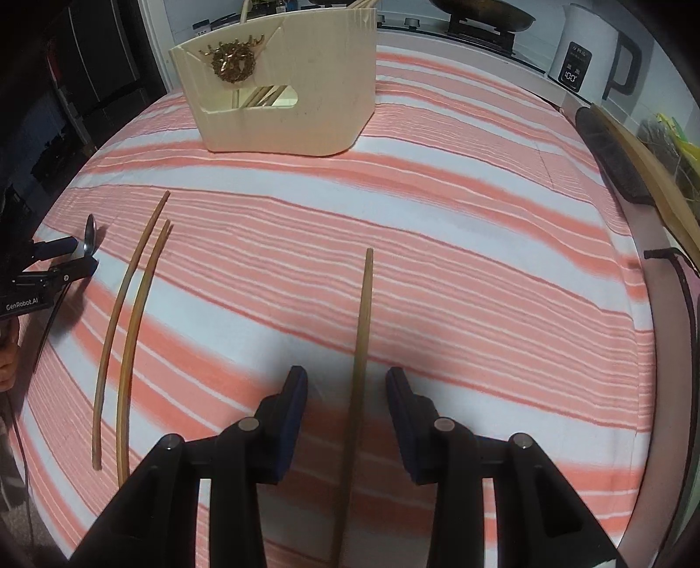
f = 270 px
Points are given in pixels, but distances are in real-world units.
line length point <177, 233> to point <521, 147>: 33.9 cm
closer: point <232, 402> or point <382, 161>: point <232, 402>
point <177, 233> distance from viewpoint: 16.9 cm
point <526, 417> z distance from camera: 11.1 cm
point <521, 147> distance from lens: 21.0 cm
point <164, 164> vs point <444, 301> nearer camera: point <444, 301>
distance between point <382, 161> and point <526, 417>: 20.2 cm
